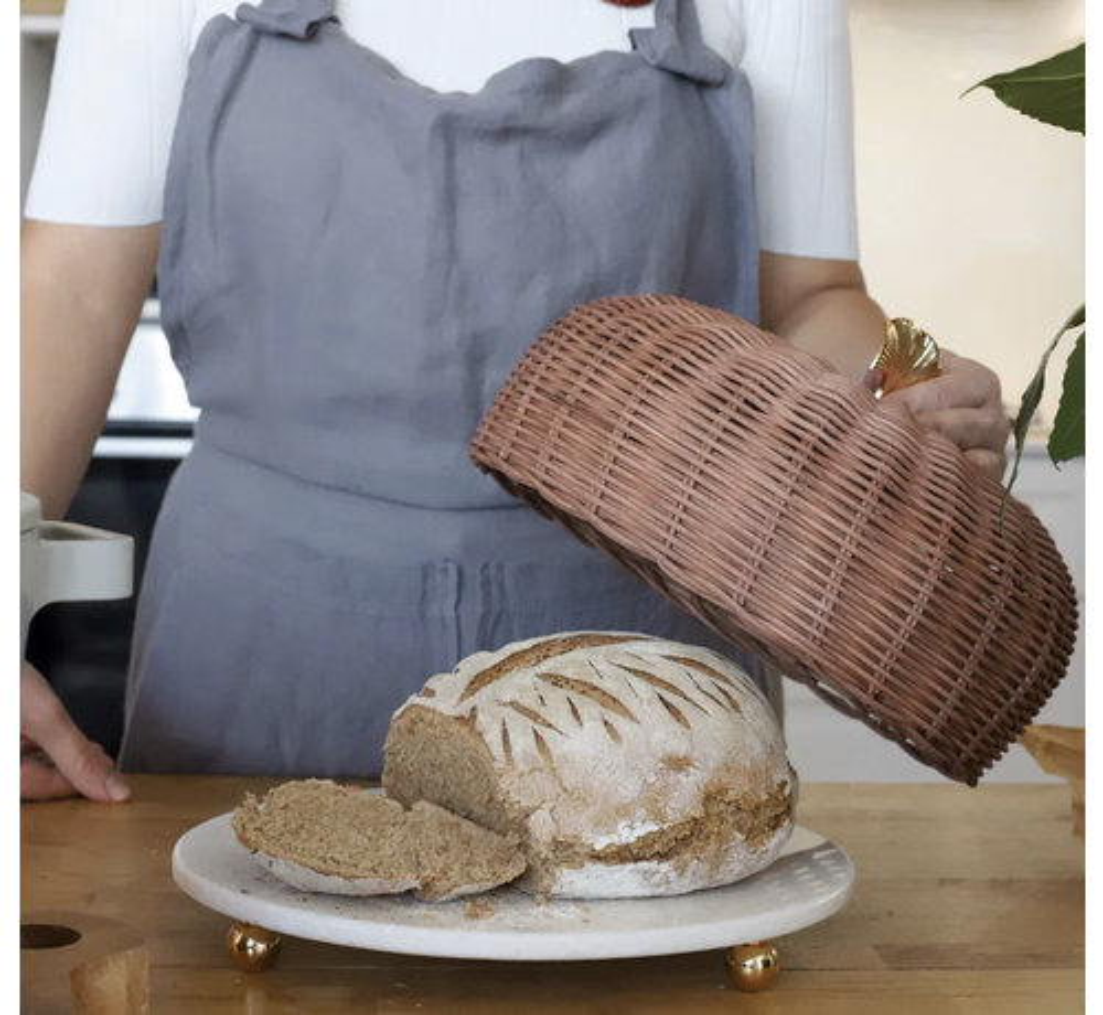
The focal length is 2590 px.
the loaf of bread at (x=601, y=764) real-world length:
18.9 centimetres.
the round marble platter tip-to-tip length:
29.3 centimetres.
longest side of the rattan dome cover:
28.1 centimetres.
length of the bread slice leaning at (x=371, y=843):
13.2 centimetres.
